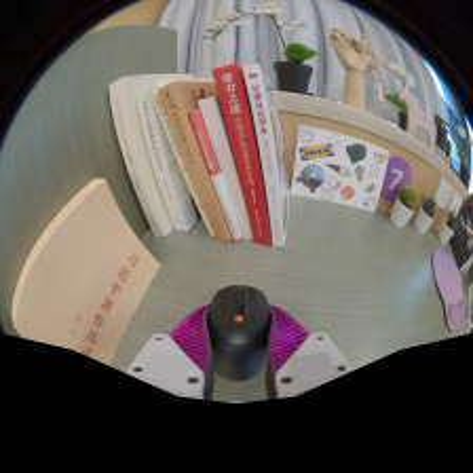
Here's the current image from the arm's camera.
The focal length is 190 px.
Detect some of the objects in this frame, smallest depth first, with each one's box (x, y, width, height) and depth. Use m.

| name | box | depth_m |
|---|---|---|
| red book | [213, 63, 59, 182] | 0.136 |
| brown book | [158, 80, 74, 163] | 0.144 |
| white book | [243, 63, 46, 184] | 0.151 |
| white book | [110, 74, 63, 162] | 0.156 |
| white book | [198, 97, 55, 142] | 0.163 |
| white book | [137, 89, 61, 143] | 0.212 |

